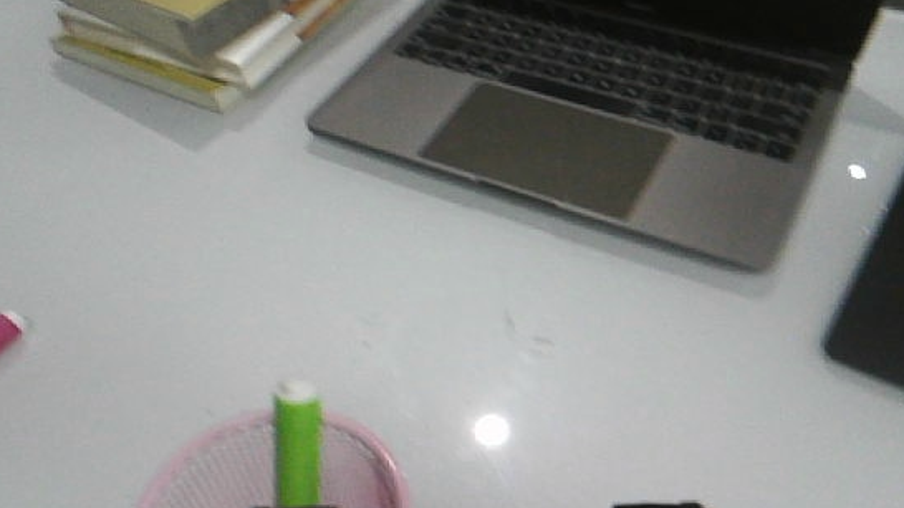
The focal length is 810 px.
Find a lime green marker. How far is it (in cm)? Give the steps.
Location: (298, 409)
Endpoints: (275, 444), (320, 444)
Size in pixels = 320 - 275 = 45 px
Physical size ≈ 1.5 cm
Distance from the camera = focal length · physical size / size in pixels = 810 · 1.5 / 45 = 27.0 cm
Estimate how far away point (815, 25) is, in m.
0.537
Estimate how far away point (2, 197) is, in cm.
50.2
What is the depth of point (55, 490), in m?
0.383
